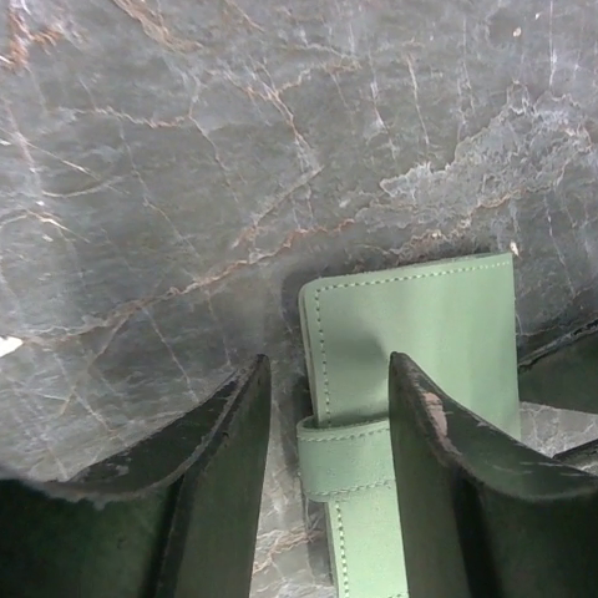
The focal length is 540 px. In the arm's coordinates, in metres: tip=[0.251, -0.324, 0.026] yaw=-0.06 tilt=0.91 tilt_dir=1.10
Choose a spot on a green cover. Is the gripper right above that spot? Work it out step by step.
Green cover: pixel (426, 310)
Going straight down, the gripper lands at: (324, 366)
Offset right in the picture ≈ 0.033 m
Offset up in the picture ≈ 0.015 m
Picture right, in the arm's axes = (cos(yaw), sin(yaw)) = (cos(-0.06), sin(-0.06)) = (0.998, -0.060)
Picture up, in the arm's axes = (-sin(yaw), cos(yaw)) = (0.060, 0.998)
Move = offset right × picture right + offset up × picture up = 0.033 × (0.998, -0.060) + 0.015 × (0.060, 0.998) = (0.034, 0.013) m
Goal = tip + move = (0.251, -0.324) + (0.034, 0.013) = (0.285, -0.311) m
Length of the move = √(0.034² + 0.013²) = 0.036 m
Lined up (within 0.02 m)? 0.036 ≥ 0.02, so no
